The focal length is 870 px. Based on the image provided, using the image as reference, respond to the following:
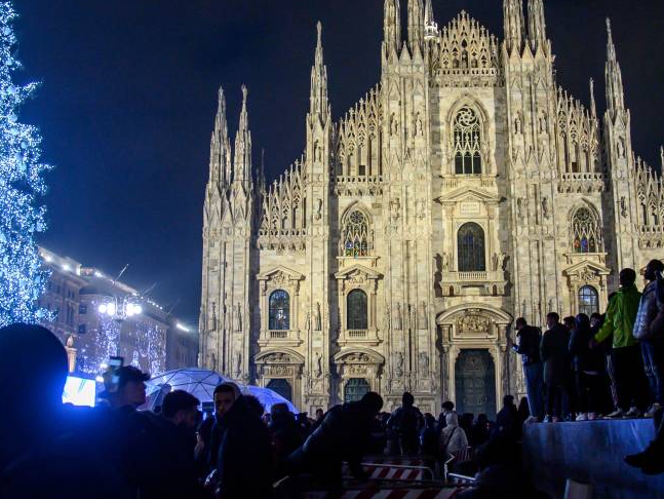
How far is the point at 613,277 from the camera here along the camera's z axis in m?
35.1

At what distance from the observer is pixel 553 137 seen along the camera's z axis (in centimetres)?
3613

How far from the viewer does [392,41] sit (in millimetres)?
37420

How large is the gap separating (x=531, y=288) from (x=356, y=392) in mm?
8391

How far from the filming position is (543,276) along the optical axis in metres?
35.1

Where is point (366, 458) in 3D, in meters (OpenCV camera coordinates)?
(0.70, 4.08, 17.36)

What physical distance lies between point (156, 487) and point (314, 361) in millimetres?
30551

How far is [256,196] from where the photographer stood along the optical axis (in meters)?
37.9

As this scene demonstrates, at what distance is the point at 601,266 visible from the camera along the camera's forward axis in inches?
1388

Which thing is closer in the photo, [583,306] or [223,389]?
[223,389]

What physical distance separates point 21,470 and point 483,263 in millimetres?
35059

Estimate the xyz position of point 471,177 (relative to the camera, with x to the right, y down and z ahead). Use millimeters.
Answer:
(6013, -3106, 36925)

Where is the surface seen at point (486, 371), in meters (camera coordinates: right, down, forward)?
(6.43, 5.01, 36.04)

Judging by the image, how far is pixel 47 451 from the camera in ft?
8.40

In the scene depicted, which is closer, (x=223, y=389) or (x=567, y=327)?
(x=223, y=389)

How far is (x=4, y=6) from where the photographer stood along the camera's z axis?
22.6m

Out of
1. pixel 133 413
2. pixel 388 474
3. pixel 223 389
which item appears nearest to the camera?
pixel 133 413

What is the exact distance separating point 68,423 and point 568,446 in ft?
34.7

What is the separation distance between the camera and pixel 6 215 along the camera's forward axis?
2220cm

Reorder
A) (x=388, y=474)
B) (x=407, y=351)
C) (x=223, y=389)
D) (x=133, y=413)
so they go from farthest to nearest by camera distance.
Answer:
(x=407, y=351)
(x=388, y=474)
(x=223, y=389)
(x=133, y=413)

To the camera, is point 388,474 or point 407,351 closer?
point 388,474

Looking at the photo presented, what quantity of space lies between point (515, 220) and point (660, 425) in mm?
28987

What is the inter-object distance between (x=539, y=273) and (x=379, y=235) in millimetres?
6873
